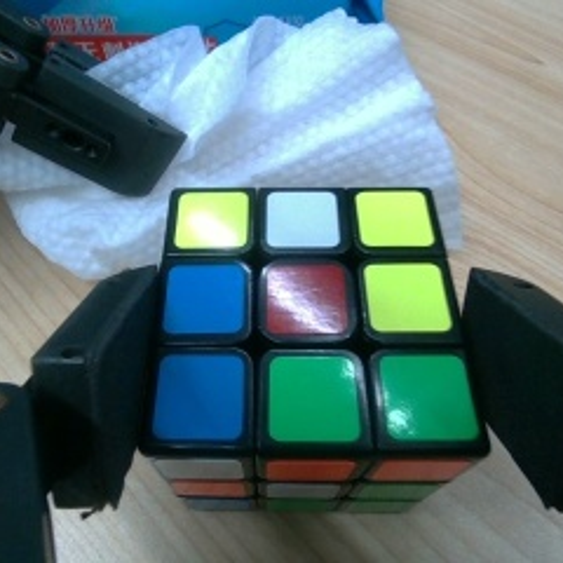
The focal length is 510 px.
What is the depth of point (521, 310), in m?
0.073
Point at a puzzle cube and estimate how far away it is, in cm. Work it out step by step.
Location: (303, 306)
Opposite edges: (160, 350), (460, 350)
Size in the image = 460 - 160 = 300 px
Physical size ≈ 4.6 cm
Depth = focal length × physical size / size in the image = 510 × 4.6 / 300 = 7.8 cm
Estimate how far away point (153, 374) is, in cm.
7.8
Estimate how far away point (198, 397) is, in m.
0.075
